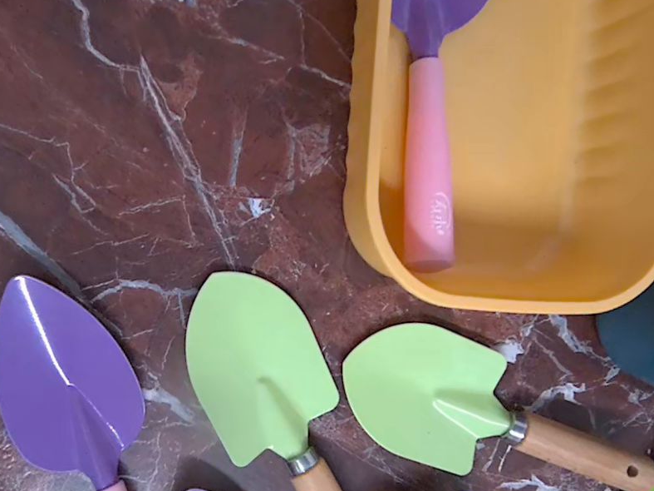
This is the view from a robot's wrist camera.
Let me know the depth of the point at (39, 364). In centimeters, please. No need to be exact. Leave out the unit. 26
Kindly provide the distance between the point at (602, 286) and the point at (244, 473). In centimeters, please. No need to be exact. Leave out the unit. 21
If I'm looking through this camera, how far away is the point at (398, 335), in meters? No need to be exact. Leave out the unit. 0.33
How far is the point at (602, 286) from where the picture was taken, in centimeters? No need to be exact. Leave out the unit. 31
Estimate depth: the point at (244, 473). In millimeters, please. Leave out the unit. 305
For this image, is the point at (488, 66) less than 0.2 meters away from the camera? nope
